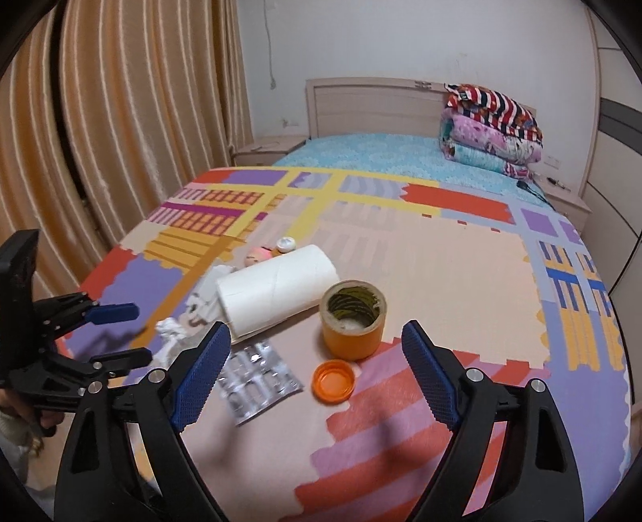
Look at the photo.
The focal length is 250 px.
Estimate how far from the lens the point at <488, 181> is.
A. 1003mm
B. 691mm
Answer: A. 1003mm
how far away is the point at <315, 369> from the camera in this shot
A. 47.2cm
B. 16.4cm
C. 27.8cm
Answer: B. 16.4cm
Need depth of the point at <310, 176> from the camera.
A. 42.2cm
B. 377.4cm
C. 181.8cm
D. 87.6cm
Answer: A. 42.2cm
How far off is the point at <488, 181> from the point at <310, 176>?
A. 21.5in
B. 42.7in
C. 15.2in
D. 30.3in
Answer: B. 42.7in
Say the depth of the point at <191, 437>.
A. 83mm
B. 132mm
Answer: B. 132mm
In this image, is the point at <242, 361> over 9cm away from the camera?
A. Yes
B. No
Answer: A. Yes
